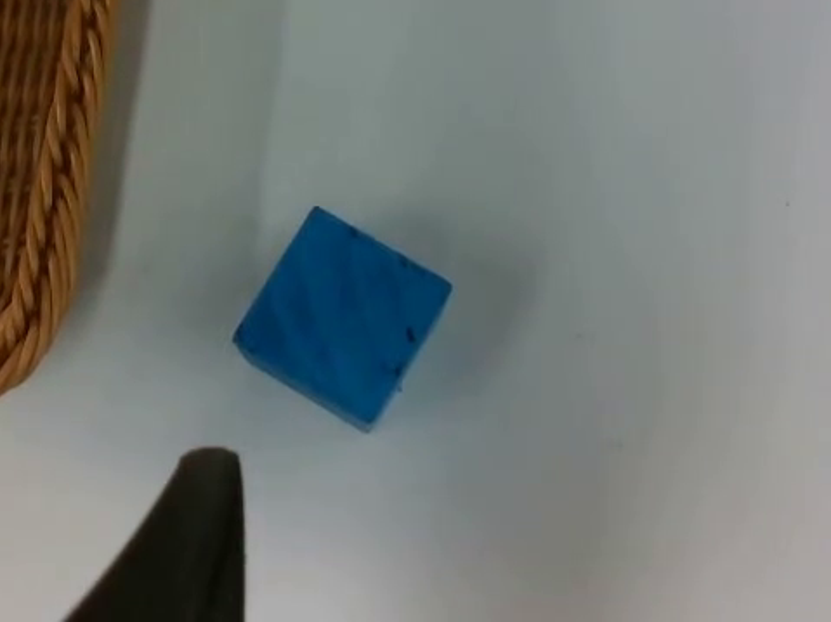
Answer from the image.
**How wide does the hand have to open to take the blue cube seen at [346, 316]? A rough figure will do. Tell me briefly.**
roughly 5 centimetres

